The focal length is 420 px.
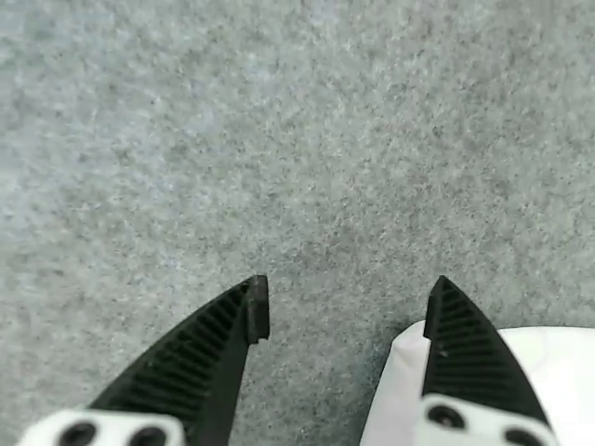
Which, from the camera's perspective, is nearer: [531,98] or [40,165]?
[40,165]

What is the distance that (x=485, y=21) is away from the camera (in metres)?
0.148

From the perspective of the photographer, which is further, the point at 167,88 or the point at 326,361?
the point at 326,361

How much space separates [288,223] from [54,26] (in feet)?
0.302

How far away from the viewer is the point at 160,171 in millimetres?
136

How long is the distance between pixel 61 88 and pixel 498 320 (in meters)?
0.179

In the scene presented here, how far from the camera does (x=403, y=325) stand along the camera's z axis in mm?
165

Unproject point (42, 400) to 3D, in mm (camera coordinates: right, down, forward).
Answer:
(-83, 61, 143)

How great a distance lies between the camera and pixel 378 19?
0.141 m

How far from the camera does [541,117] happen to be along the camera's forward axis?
159 mm

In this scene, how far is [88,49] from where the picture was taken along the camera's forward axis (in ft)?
0.412

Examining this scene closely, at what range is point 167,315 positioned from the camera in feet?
0.477

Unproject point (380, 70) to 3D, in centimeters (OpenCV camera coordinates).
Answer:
(3.1, -5.1, 14.4)

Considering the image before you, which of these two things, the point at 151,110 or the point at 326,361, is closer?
the point at 151,110

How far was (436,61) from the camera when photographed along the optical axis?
147 millimetres

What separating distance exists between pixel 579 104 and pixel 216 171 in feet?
0.458

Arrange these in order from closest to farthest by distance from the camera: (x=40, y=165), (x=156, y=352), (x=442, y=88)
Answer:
(x=156, y=352), (x=40, y=165), (x=442, y=88)

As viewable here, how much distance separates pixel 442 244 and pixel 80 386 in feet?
0.454

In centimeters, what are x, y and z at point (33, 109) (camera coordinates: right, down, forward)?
(-7.6, -3.3, 12.6)

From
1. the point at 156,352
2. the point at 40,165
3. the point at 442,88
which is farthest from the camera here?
the point at 442,88

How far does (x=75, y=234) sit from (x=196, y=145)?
47 mm

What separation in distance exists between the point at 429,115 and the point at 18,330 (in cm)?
15.5

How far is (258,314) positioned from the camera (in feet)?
0.378
